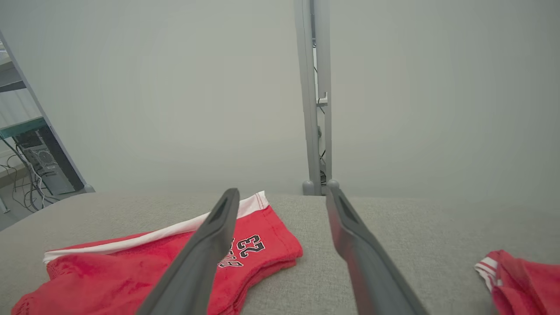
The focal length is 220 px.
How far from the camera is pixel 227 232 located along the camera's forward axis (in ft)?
0.29

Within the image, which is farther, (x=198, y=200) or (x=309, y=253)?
(x=198, y=200)

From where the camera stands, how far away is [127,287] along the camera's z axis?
209 millimetres

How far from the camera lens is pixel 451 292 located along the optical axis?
202mm

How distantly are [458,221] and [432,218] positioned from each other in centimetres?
3.3

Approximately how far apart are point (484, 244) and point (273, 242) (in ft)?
0.84

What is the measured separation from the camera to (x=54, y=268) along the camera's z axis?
0.760 feet

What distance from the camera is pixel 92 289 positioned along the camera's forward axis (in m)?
0.20

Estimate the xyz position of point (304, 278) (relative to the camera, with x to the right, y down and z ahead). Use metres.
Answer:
(0.028, 0.134, 0.239)

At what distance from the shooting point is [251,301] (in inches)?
8.73

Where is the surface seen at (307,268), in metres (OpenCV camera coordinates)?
(0.033, 0.129, 0.250)

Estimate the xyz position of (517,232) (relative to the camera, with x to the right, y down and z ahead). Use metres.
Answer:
(0.307, 0.096, 0.260)

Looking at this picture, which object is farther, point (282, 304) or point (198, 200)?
point (198, 200)

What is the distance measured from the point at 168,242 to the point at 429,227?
1.171 ft

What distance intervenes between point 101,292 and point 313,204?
0.972ft

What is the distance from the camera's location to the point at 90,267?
232 millimetres

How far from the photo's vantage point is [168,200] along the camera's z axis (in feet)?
1.55

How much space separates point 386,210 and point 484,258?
0.13 metres

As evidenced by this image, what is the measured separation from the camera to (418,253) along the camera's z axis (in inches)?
9.80

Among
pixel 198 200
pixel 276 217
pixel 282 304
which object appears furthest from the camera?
pixel 198 200

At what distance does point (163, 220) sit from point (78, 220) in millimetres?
237

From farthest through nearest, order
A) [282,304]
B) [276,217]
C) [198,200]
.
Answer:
[198,200] > [276,217] > [282,304]

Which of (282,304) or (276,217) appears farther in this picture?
(276,217)
